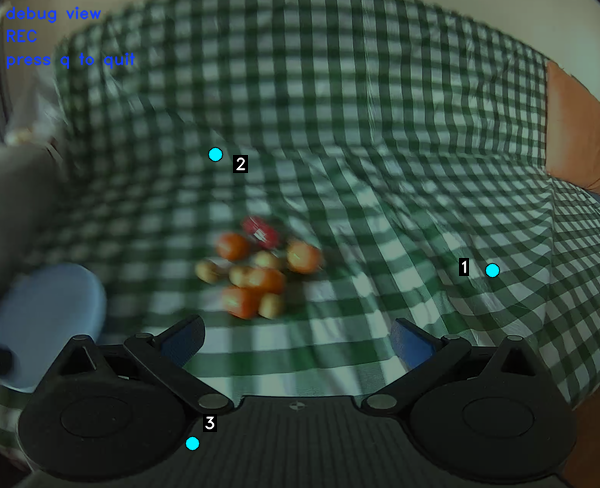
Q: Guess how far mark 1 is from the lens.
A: 33.4 cm
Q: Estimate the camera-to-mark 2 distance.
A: 52.8 cm
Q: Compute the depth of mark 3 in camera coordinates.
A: 4.2 cm
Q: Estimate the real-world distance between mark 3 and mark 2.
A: 55.1 cm
